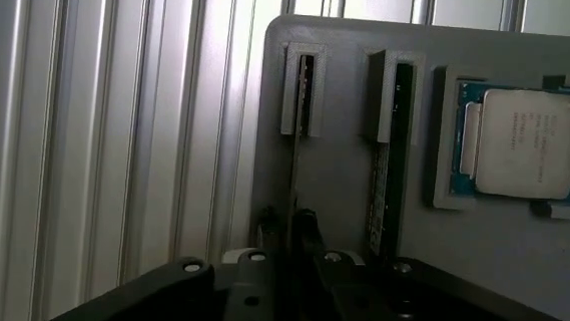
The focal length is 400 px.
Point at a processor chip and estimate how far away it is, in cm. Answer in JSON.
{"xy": [526, 133], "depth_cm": 15.4}
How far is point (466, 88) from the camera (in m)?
0.158
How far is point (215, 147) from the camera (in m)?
0.177
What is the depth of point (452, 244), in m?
0.168
